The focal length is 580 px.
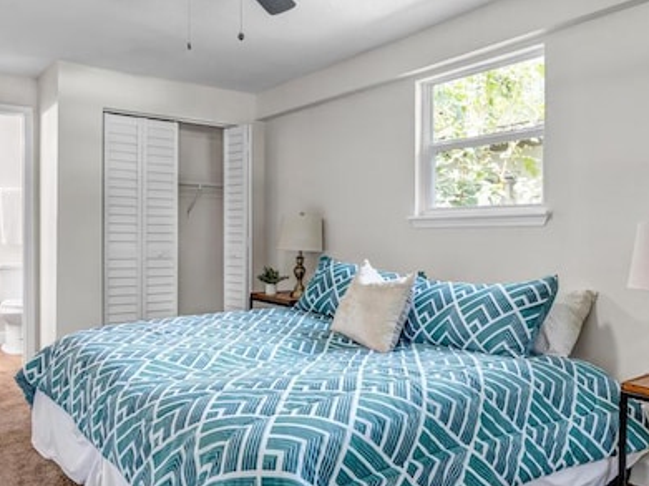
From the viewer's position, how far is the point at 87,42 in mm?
3700

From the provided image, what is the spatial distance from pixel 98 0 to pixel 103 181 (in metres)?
1.58

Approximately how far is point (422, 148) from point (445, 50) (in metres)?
0.61

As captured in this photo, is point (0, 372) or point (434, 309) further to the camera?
point (0, 372)

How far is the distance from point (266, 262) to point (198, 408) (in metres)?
3.44

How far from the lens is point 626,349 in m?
2.64

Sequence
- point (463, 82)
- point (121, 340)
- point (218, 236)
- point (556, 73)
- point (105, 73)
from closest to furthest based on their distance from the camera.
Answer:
point (121, 340) → point (556, 73) → point (463, 82) → point (105, 73) → point (218, 236)

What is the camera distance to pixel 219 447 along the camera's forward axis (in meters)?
1.47

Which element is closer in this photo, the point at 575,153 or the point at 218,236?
the point at 575,153

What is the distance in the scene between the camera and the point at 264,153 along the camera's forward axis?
512 cm

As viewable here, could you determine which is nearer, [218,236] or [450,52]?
[450,52]

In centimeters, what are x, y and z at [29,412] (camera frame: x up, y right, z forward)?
(-104, -181, 345)

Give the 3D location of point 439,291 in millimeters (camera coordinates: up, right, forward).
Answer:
(-236, 557, 2844)

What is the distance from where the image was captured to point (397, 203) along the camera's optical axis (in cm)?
382

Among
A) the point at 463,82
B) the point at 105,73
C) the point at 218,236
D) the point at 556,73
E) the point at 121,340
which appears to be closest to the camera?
the point at 121,340

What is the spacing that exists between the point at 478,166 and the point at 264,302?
201 cm

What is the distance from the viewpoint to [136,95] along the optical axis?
444 centimetres

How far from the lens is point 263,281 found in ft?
14.9

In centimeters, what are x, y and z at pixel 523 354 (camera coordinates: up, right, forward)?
(-48, 85, 251)

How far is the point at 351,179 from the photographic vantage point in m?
4.18

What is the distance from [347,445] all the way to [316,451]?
11 cm

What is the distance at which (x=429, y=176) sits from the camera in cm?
369

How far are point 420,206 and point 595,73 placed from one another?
1254mm
